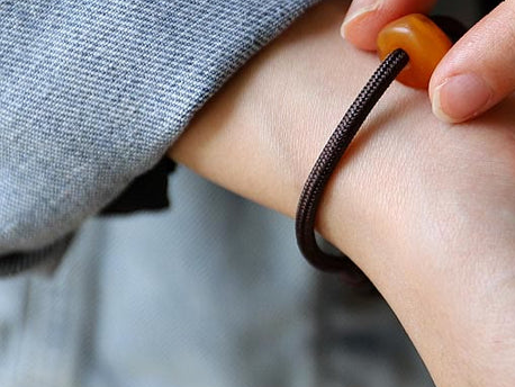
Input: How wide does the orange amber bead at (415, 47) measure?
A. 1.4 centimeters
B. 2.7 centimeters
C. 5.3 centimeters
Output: A.
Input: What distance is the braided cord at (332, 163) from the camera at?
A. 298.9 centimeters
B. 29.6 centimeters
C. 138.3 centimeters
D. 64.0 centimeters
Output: B.
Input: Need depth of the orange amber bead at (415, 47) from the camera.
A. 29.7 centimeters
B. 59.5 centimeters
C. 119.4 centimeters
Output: A.
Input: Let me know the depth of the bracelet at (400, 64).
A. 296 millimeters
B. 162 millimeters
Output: A.
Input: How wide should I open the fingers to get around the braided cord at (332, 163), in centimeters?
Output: 0.4 centimeters
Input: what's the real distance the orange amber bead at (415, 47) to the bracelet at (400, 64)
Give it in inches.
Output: 0.2 inches
